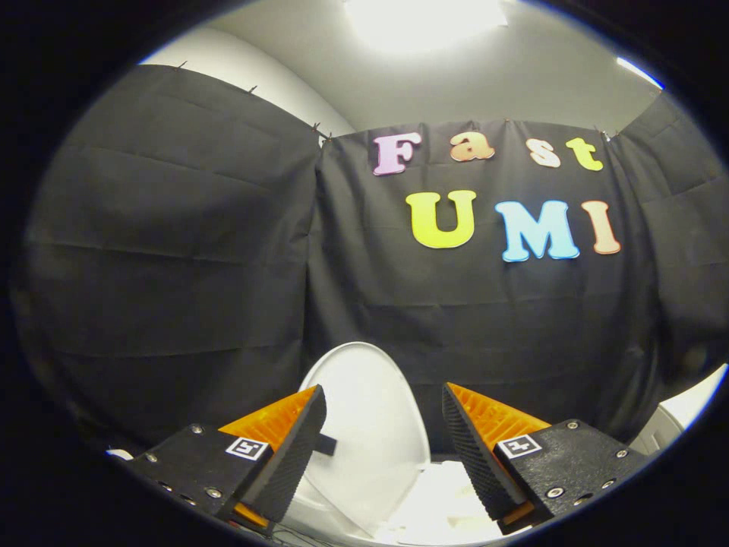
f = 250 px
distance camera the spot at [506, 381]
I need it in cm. 81.8 cm
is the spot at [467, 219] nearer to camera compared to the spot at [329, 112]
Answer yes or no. yes
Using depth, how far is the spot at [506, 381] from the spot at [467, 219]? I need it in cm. 83.4 cm
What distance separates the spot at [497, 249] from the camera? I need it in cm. 94.8 cm
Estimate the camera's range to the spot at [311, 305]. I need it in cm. 112.5 cm
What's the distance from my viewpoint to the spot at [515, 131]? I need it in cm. 101.9 cm
